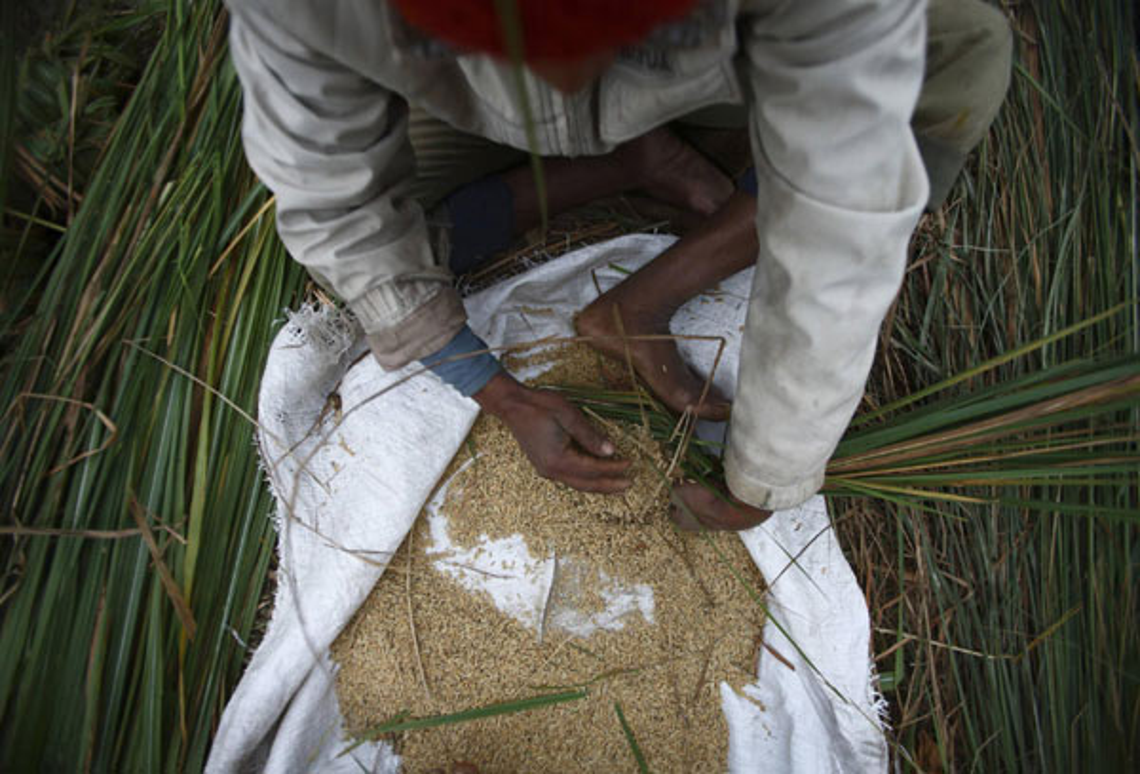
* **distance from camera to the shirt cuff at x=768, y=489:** 96.5 cm.
